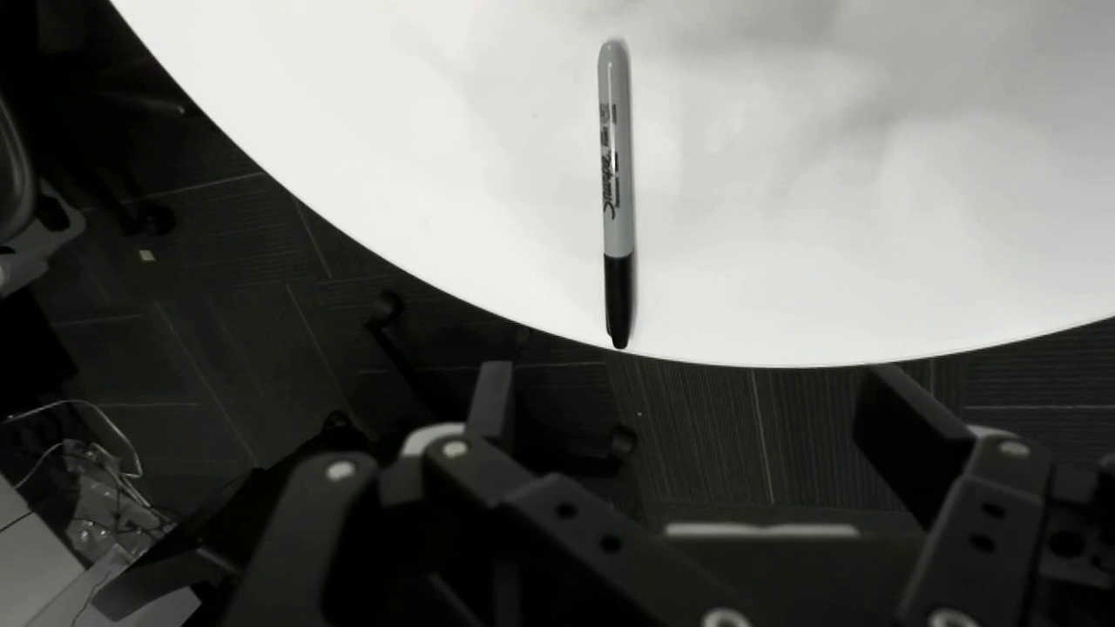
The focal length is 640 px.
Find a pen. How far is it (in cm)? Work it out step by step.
Location: (618, 191)
Edges: (612, 39), (622, 348)
Apparent span = sqrt((622 - 612)^2 + (348 - 39)^2) = 309 px
Real span: about 13.7 cm
Depth = focal length * real span / apparent span = 640 * 13.7 / 309 = 28.4 cm
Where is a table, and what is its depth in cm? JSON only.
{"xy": [915, 225], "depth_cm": 24.2}
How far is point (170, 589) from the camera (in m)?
0.827
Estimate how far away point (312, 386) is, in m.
1.589
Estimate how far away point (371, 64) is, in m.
0.278
